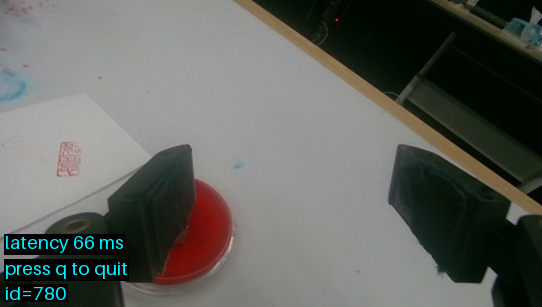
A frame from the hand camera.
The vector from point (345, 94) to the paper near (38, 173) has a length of 36.3cm.
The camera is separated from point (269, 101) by 33.1cm.
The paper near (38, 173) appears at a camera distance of 18.4cm.
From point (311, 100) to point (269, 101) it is 6.6cm.
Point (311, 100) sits 36.6cm from the camera.
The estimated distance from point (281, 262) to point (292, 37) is 44.8cm.
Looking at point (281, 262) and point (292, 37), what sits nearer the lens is point (281, 262).
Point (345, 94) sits 41.0cm from the camera.
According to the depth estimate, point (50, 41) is 27.7cm from the camera.
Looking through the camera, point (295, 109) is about 33.9cm away.
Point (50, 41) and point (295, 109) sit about 26.6cm from each other.
